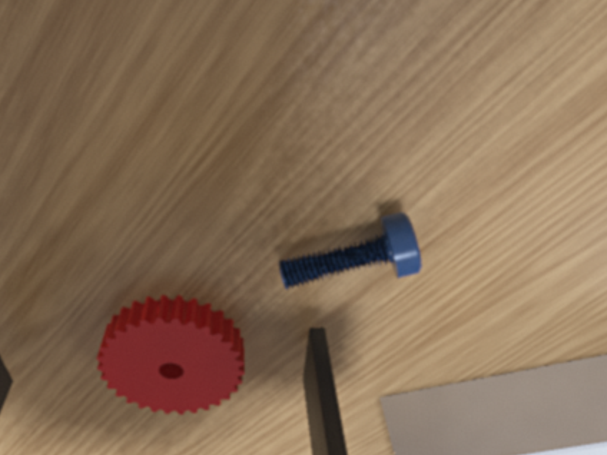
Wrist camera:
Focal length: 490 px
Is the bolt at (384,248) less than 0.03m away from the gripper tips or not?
No.

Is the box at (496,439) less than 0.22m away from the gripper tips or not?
Yes.

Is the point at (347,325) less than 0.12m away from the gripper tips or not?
Yes.

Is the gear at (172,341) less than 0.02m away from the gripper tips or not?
Yes.

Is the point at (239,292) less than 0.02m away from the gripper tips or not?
No.

